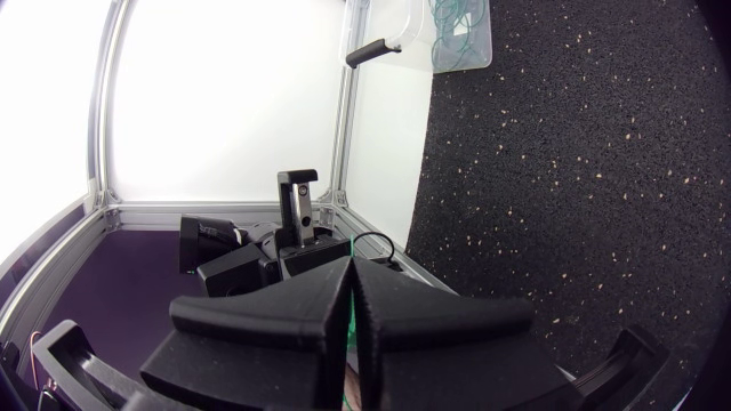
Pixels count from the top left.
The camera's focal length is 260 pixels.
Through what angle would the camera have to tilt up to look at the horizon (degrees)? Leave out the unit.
27

